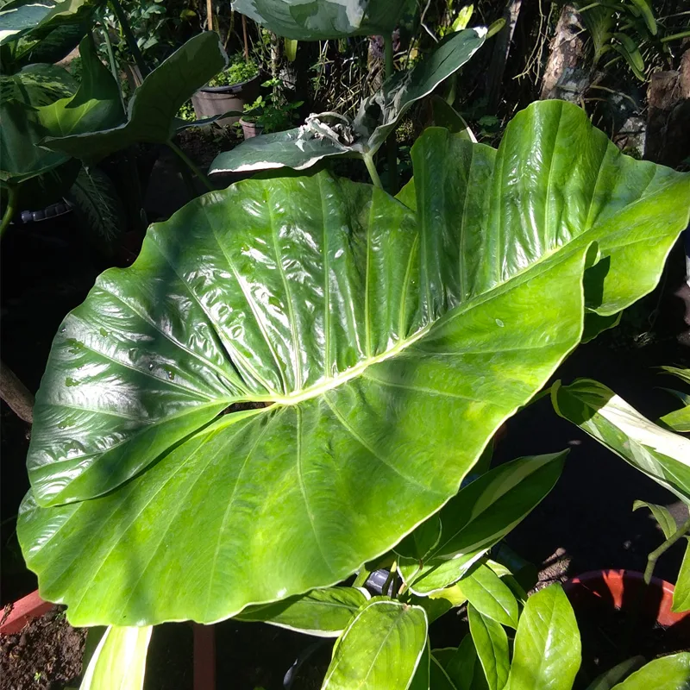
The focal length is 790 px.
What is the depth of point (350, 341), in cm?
86.1
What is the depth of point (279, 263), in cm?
89.0
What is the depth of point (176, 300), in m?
0.885
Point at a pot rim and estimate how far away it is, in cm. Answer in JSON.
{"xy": [229, 86], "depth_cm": 243.4}
